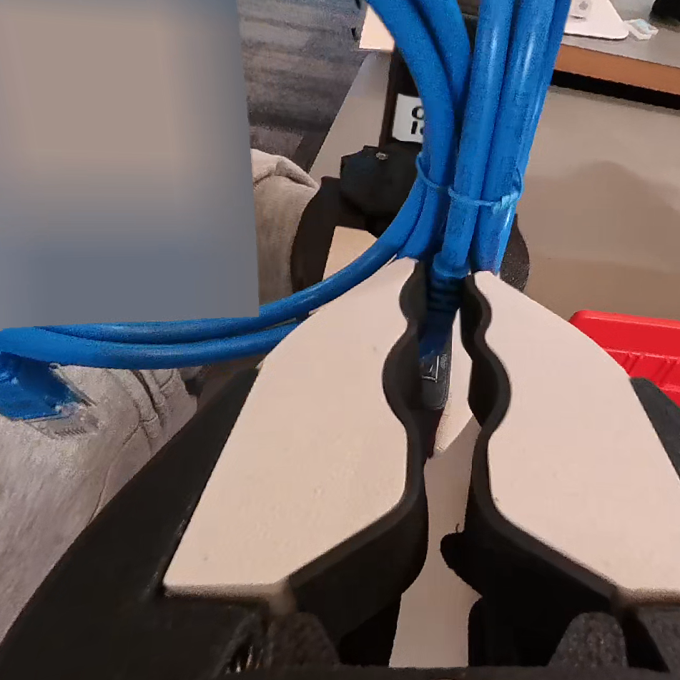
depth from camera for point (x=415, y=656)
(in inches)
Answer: I'd say 11.7 inches.
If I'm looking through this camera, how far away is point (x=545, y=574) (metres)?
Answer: It's about 0.065 metres away.
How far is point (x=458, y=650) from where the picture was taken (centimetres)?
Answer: Approximately 29.6 centimetres.
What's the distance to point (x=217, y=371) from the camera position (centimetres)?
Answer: 38.0 centimetres from the camera.
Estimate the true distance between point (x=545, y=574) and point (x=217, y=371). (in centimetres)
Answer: I'd say 32.9 centimetres.
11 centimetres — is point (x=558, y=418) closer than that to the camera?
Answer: Yes
